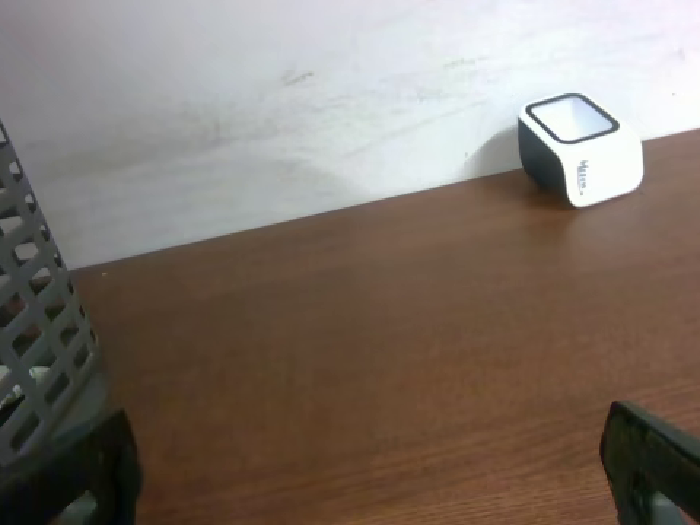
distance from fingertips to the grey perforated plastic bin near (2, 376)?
That's about 29.8 centimeters.
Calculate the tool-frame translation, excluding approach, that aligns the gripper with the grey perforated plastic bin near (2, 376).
Shift 22.6 centimeters left and 11.6 centimeters down.
